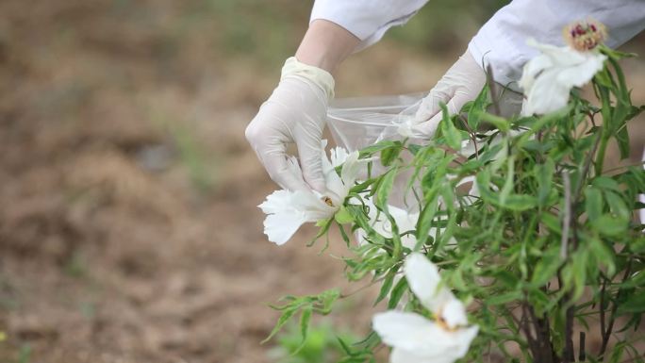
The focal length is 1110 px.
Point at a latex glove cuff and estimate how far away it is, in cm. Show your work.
Position in the image: (309, 74)
Edge pixels: (285, 63), (333, 86)
Apparent size = √((333 - 285)² + (86 - 63)²) = 53 px
True size ≈ 7.2 cm
Distance = focal length · true size / apparent size = 1110 · 7.2 / 53 = 150.8 cm
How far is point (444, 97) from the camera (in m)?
1.48
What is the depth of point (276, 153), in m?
1.47
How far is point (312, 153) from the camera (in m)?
1.48
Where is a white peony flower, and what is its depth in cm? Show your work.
Position in the image: (310, 202)
Edge pixels: (265, 233), (367, 159)
Apparent size = √((367 - 265)² + (233 - 159)²) = 126 px
True size ≈ 14.9 cm
Distance = focal length · true size / apparent size = 1110 · 14.9 / 126 = 131.3 cm
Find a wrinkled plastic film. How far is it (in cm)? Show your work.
Position in the image: (373, 130)
Edge pixels: (355, 97), (417, 210)
Apparent size = √((417 - 355)² + (210 - 97)²) = 129 px
True size ≈ 18.1 cm
Distance = focal length · true size / apparent size = 1110 · 18.1 / 129 = 155.7 cm
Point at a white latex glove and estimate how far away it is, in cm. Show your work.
Position in the image: (293, 125)
Edge pixels: (285, 188), (303, 63)
Apparent size = √((303 - 285)² + (188 - 63)²) = 126 px
True size ≈ 16.8 cm
Distance = focal length · true size / apparent size = 1110 · 16.8 / 126 = 148.0 cm
